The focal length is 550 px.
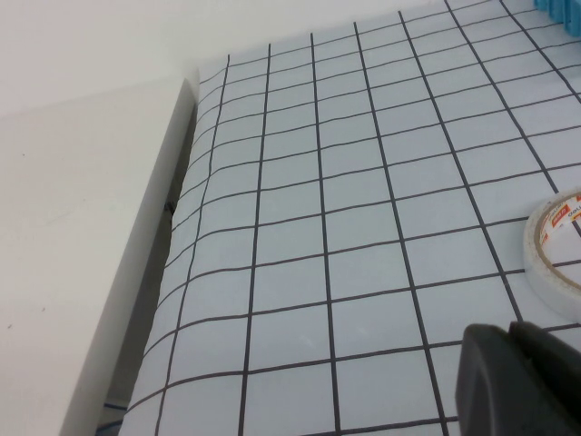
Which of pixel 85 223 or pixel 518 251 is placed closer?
pixel 518 251

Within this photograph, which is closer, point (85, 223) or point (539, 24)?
point (85, 223)

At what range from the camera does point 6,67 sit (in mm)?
616

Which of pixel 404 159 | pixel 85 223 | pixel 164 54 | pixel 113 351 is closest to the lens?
pixel 113 351

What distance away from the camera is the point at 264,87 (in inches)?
21.19

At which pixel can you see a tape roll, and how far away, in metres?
(553, 250), 0.300 metres

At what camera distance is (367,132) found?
0.434 metres

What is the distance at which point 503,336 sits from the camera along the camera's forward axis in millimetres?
104

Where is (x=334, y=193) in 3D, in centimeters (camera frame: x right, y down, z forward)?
(2.9, -2.1, 38.5)

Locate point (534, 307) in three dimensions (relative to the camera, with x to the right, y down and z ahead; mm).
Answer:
(119, 42, 275)

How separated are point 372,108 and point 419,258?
18.2cm

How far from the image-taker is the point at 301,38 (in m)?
0.607

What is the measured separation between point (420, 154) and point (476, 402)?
12.13 inches

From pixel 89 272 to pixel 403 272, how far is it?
0.730 ft

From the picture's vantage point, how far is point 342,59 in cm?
54.3

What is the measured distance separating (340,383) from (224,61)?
43.8cm

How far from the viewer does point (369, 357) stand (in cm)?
27.7

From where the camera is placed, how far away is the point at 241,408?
0.896 ft
